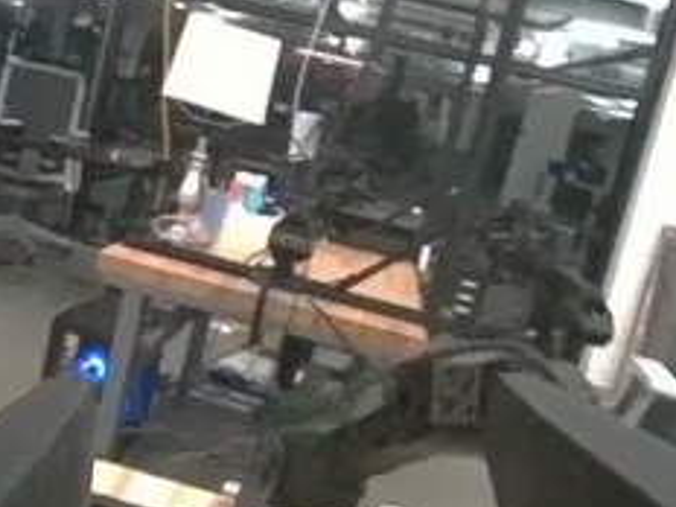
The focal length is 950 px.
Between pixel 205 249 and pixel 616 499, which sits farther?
pixel 205 249

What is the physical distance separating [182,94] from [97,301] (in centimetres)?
92.1

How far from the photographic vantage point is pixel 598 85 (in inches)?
180.26

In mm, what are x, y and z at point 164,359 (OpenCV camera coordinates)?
(-565, 343, 3010)

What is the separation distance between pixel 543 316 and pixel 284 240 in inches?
23.19

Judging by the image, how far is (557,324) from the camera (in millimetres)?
2029

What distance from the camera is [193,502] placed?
965 millimetres

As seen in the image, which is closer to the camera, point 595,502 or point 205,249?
point 595,502

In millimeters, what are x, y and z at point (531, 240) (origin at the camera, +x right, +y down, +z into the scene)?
(453, -32, 2329)

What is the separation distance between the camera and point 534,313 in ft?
7.245

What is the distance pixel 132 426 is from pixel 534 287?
47.03 inches

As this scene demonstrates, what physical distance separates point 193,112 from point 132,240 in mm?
330

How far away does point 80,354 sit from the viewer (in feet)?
8.568

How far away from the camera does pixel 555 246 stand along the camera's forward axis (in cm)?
216.4

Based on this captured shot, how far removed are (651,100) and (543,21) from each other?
61.5 centimetres

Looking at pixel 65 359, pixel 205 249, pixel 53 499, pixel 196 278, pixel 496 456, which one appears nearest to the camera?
pixel 53 499

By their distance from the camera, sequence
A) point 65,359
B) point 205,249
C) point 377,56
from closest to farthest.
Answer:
point 205,249, point 65,359, point 377,56

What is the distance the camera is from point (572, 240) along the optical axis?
2209 mm

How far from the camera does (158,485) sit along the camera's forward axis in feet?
3.228

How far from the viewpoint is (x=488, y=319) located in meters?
2.456

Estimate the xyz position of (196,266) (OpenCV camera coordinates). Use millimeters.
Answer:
(-325, 29, 2124)

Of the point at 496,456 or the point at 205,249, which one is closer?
the point at 496,456

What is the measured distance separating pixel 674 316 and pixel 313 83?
197.3cm
